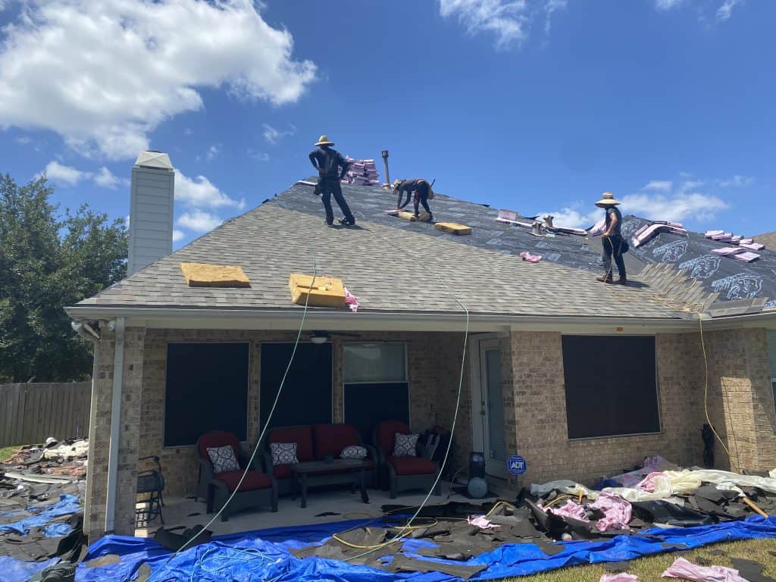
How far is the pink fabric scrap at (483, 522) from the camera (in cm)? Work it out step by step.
Opposite edges: (469, 525), (496, 524)
Physical size ≈ 33.0 cm
Size in pixels = sqrt((496 - 469)^2 + (525 - 524)^2) = 27 px
Focal length ≈ 550 px
Depth = focal length * physical size / size in pixels = 550 * 33.0 / 27 = 672.2 cm
